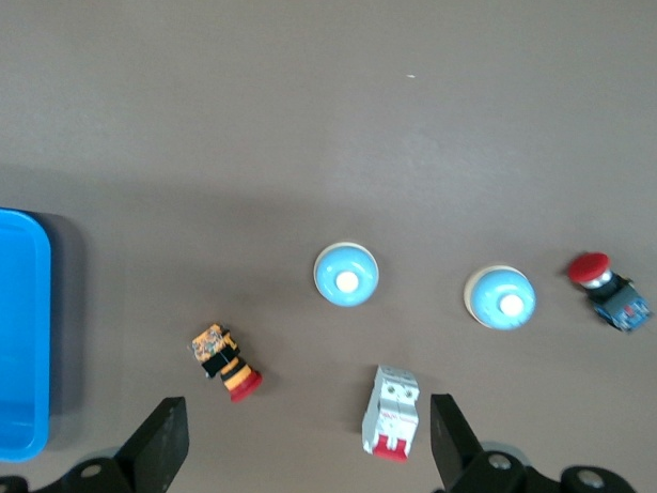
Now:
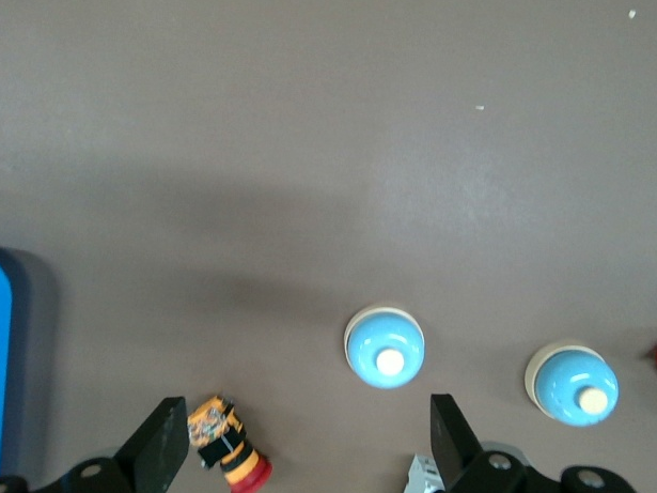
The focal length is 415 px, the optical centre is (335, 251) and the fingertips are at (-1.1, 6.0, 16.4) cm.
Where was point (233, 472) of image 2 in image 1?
[230, 380]
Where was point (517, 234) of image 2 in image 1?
[449, 178]
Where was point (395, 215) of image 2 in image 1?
[349, 168]
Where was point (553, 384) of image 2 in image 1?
[484, 297]
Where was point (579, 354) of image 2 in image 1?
[505, 272]
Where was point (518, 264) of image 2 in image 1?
[451, 202]
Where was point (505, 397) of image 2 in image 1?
[448, 312]
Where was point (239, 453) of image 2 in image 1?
[235, 366]
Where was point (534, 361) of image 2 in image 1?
[470, 281]
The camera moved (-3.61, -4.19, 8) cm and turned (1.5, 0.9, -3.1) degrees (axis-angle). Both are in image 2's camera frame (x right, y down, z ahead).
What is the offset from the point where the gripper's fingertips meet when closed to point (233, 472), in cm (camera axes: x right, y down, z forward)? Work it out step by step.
In image 1: (230, 380)
Lens distortion: small
With the camera's turn undone = (230, 380) rotated by (-1.5, -0.9, 3.1) degrees = (215, 386)
Disparity in y = 386 - 472 = -86 px
Pixels from centre = 386 - 251 = 135 px
Depth = (focal length * move down - pixels from centre * move ahead) / disparity = (415 * (-4.19) - 135 * 8) / (-86) = (-1738.85 - 1080) / (-86) = -2818.85 / (-86) = 32.8 cm
Right of the camera ~ -8.2 cm
Down from the camera ~ 17.6 cm
Offset = (right, down, depth) - fingertips = (-8.2, 17.6, 32.8) - (-1.1, 6.0, 16.4) = (-7.1, 11.6, 16.4) cm
Would closing now pinch that exact spot? no
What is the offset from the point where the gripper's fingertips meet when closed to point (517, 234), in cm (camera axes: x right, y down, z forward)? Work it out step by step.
In image 1: (449, 178)
Lens distortion: small
With the camera's turn undone = (449, 178) rotated by (-1.5, -0.9, 3.1) degrees = (445, 195)
Disparity in x = 445 - 517 = -72 px
Pixels from centre = 445 - 335 = 110 px
Depth = (focal length * move right - pixels from centre * move ahead) / disparity = (415 * (-3.61) - 110 * 8) / (-72) = (-1498.15 - 880) / (-72) = -2378.15 / (-72) = 33.0 cm
Right of the camera = (x - centre x) * depth / focal length = (517 - 335) * 33.0 / 415 = 14.5 cm
Down from the camera = (y - centre y) * depth / focal length = (234 - 251) * 33.0 / 415 = -1.4 cm
Offset = (right, down, depth) - fingertips = (14.5, -1.4, 33.0) - (-1.1, 6.0, 16.4) = (15.6, -7.4, 16.6) cm
Would closing now pinch that exact spot? no
